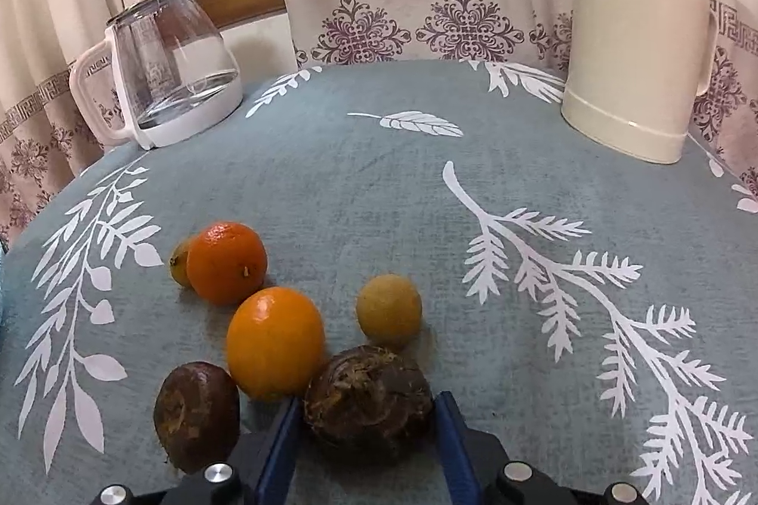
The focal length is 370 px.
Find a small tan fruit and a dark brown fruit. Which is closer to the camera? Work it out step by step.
Small tan fruit: at (389, 301), depth ~ 13.5 cm
Dark brown fruit: at (197, 403), depth ~ 10.8 cm
Depths: 10.8 < 13.5
Answer: dark brown fruit
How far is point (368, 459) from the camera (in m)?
0.11
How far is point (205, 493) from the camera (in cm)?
6.6
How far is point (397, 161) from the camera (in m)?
0.23
